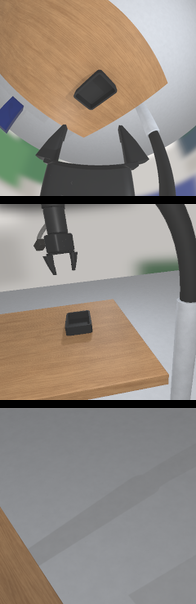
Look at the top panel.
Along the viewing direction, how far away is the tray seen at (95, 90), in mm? Around 302 mm.
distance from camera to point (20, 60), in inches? Approximately 9.1 in.
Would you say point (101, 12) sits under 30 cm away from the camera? Yes.
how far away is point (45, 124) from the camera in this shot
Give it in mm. The camera is 1809 mm from point (45, 124).
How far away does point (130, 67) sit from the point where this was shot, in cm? Close to 25.4 cm.
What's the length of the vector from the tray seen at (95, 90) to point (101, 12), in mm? Estimated: 248 mm.
